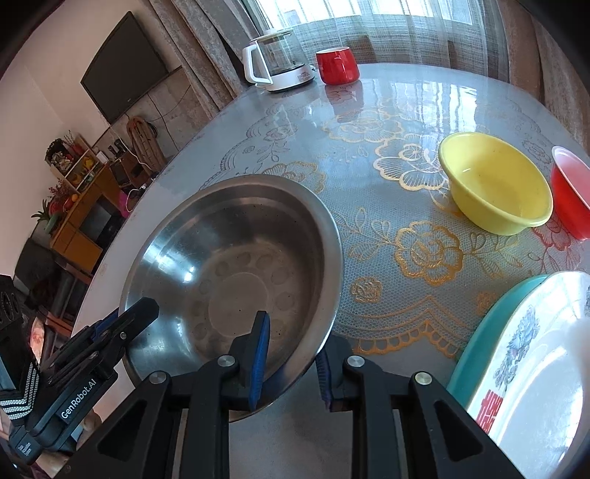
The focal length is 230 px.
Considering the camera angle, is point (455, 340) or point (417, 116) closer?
point (455, 340)

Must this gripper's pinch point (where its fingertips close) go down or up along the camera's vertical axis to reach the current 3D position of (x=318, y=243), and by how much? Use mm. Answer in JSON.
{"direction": "up", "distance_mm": 45}

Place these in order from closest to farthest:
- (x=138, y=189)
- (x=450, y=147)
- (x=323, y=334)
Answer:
(x=323, y=334) < (x=450, y=147) < (x=138, y=189)

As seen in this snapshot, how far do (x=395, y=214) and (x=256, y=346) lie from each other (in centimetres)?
15.2

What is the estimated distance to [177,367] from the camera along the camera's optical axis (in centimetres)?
13.9

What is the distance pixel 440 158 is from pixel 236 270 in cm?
18.9

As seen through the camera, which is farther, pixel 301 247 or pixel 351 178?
pixel 351 178

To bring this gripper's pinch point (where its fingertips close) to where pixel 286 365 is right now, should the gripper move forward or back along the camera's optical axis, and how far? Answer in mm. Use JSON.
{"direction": "back", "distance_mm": 39}

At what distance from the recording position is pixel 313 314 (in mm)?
101

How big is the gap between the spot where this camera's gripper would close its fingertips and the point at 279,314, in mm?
28

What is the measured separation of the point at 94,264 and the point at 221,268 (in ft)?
8.995

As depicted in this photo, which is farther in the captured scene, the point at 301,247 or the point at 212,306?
the point at 212,306

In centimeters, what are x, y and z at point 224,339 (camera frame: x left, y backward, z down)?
(4.9, -15.8, 6.2)

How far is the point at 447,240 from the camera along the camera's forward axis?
0.477ft

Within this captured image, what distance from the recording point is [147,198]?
37.4cm

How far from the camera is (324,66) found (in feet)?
1.172

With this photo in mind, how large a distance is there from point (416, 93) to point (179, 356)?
1.704ft

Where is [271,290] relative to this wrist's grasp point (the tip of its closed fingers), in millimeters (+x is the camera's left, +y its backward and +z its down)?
(15, -37, -12)

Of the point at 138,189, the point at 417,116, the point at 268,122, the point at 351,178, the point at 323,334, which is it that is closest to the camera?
the point at 323,334

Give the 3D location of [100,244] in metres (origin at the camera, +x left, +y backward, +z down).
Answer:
(2.318, -2.044, -0.165)

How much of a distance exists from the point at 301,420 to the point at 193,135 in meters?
1.679

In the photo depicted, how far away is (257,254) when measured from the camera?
7.08 inches

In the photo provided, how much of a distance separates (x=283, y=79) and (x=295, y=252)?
1.649 ft

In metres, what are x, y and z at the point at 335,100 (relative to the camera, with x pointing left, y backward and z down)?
(-0.085, -0.342, -0.295)

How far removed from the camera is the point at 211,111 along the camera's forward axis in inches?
40.15

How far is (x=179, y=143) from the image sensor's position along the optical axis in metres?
1.390

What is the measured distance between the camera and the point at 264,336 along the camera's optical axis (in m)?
0.094
